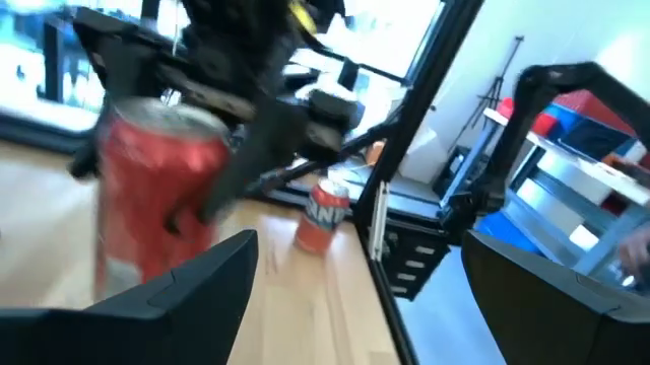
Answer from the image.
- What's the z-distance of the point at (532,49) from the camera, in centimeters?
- 337.3 cm
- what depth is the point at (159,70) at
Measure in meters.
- 0.209 m
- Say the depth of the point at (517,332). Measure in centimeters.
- 7.7 cm
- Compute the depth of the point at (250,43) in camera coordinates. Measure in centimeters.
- 19.9 cm
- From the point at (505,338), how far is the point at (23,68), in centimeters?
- 303.7 cm
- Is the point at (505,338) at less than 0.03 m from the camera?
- no
